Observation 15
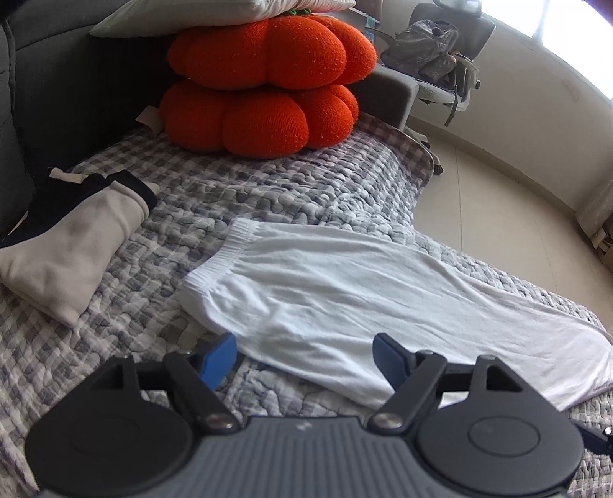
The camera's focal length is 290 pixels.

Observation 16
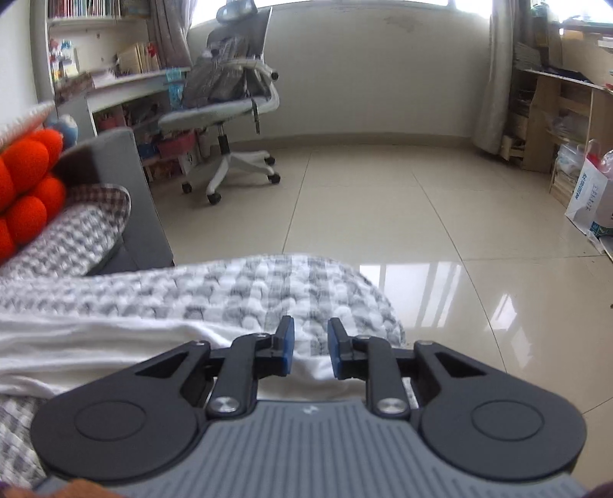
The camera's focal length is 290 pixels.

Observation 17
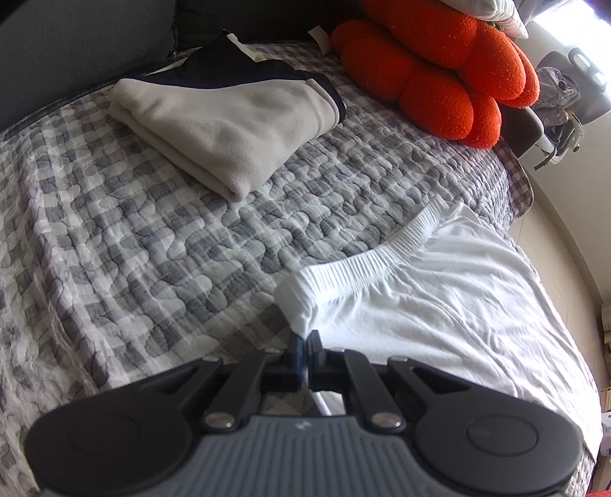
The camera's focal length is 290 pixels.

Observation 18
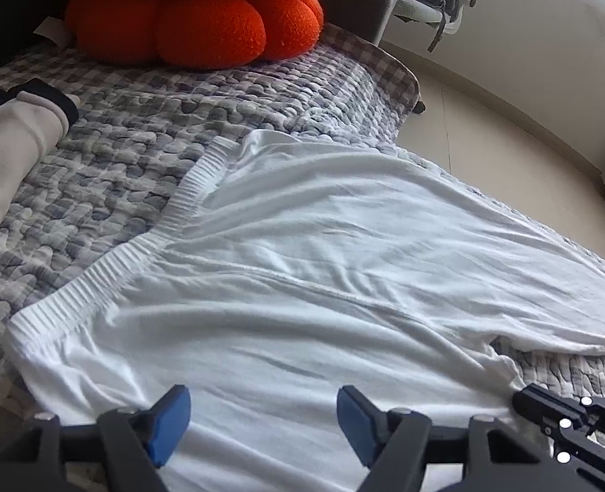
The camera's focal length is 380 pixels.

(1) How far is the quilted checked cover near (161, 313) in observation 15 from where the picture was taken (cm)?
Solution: around 23.7 cm
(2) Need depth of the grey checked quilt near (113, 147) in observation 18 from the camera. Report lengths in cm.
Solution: around 29.1 cm
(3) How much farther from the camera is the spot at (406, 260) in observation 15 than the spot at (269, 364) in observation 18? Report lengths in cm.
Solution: 9.4 cm
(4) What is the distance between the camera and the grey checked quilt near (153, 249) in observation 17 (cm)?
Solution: around 18.4 cm
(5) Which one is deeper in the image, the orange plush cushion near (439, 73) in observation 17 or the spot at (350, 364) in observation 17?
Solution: the orange plush cushion near (439, 73) in observation 17
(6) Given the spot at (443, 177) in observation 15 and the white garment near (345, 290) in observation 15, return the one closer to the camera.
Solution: the white garment near (345, 290) in observation 15
